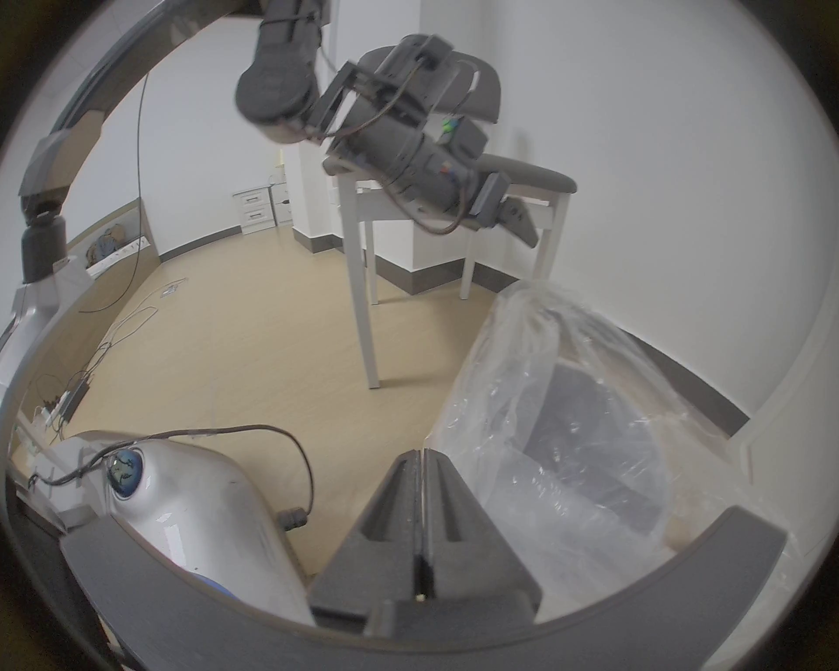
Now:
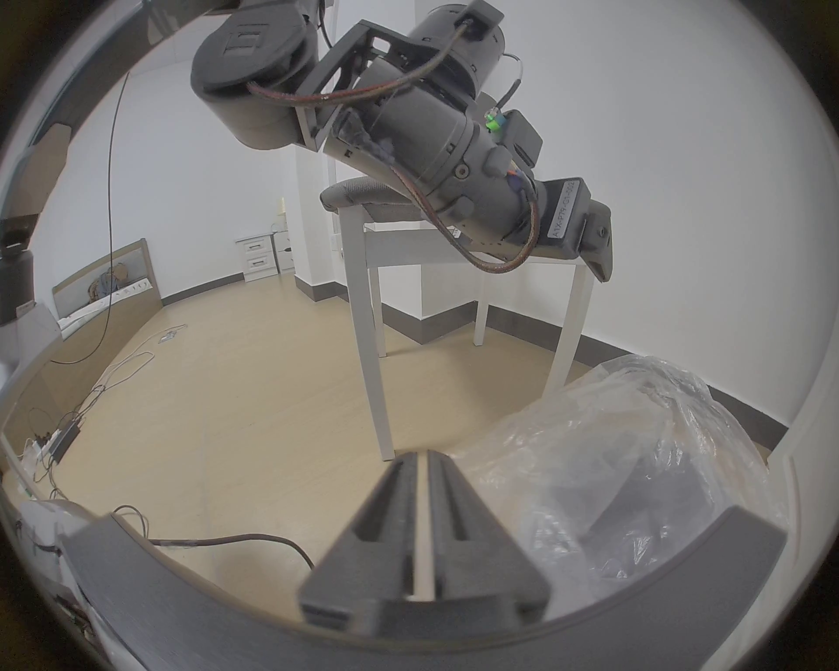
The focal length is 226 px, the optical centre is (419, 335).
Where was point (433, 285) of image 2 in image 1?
[424, 241]
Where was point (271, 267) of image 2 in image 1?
[268, 219]
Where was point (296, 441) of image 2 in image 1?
[296, 373]
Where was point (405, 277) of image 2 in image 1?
[398, 232]
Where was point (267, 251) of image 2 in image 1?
[265, 203]
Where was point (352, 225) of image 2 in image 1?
[347, 187]
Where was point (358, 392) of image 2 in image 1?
[351, 334]
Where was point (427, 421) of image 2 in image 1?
[409, 359]
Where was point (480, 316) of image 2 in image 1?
[467, 272]
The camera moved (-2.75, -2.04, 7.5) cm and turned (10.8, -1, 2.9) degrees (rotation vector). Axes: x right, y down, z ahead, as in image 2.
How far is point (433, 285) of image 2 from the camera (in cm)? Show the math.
In image 1: (424, 241)
Lens distortion: small
With the camera's turn undone = (424, 241) rotated by (-10.8, 1, -2.9) degrees = (424, 288)
Shift in x = 424 - 433 = -9 px, too small to triangulate
Depth by eye ≈ 74.0 cm
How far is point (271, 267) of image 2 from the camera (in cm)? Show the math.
In image 1: (268, 219)
Lens distortion: too large to triangulate
Depth by eye ≈ 227.8 cm
